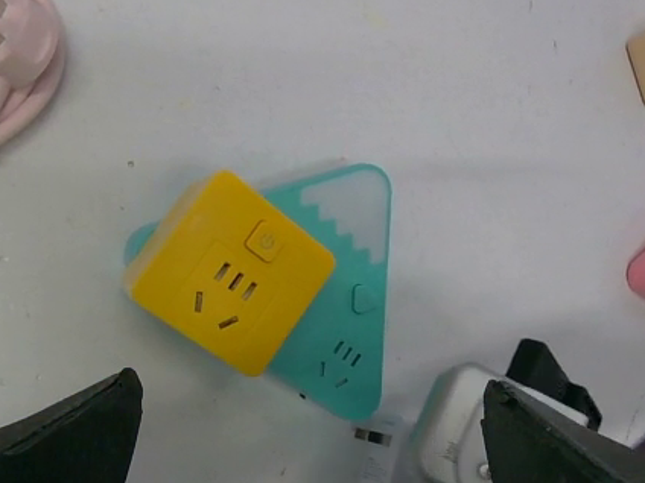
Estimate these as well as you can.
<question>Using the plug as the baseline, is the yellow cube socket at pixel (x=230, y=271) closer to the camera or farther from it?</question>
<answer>Closer</answer>
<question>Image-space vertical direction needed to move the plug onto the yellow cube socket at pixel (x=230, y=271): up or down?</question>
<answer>Up</answer>
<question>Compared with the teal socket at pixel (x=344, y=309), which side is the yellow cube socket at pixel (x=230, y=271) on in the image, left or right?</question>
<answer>Left</answer>
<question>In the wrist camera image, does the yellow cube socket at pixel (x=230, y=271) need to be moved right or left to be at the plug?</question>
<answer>Right</answer>
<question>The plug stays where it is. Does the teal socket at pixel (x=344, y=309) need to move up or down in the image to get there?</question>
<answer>Down</answer>
